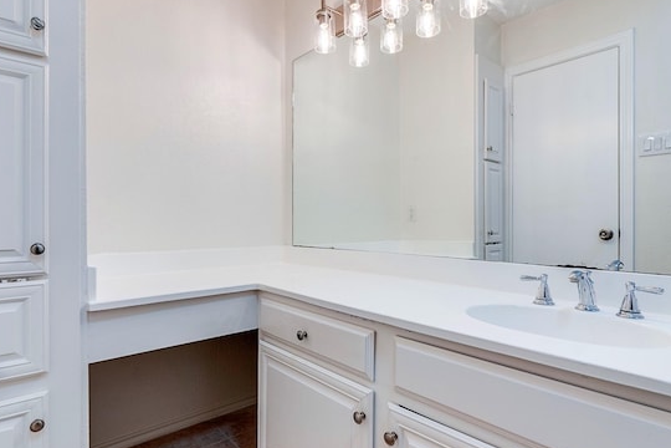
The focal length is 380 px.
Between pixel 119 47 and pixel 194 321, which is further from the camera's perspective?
pixel 119 47

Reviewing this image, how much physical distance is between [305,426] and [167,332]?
21.8 inches

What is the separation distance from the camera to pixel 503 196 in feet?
4.46

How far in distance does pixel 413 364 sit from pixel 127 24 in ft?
5.76

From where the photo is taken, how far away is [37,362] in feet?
3.20

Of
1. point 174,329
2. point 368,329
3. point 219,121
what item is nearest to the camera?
point 368,329

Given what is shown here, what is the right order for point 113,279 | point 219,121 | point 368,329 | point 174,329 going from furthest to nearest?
point 219,121 → point 113,279 → point 174,329 → point 368,329

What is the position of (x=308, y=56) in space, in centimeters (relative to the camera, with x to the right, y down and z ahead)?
(-15, -89, 205)

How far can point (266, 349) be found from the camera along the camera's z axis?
141 cm

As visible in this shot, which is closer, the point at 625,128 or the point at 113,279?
the point at 625,128

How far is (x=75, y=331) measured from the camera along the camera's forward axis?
1040mm

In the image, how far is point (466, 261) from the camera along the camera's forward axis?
4.65 feet

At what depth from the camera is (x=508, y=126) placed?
1345 mm

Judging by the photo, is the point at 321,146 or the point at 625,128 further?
the point at 321,146

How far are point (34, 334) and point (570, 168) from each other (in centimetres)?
161

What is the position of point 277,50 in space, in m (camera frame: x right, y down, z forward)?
(-0.33, -0.97, 2.16)

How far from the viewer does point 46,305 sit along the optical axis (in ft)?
3.24

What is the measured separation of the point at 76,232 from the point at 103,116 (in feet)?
2.43

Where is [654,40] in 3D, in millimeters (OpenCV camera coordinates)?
(845, -486, 1070)

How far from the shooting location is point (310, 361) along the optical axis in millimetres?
1229

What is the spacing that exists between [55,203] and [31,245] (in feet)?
0.40

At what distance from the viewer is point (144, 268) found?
166cm

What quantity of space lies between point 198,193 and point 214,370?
93 cm
